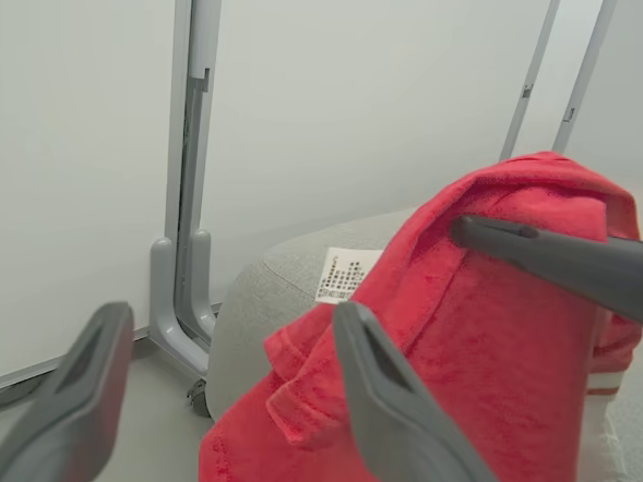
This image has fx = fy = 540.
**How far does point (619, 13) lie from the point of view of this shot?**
134.8 centimeters

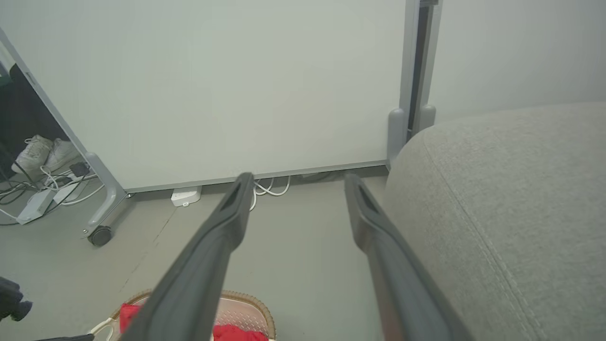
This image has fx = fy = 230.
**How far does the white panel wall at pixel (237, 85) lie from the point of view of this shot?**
59.4 centimeters

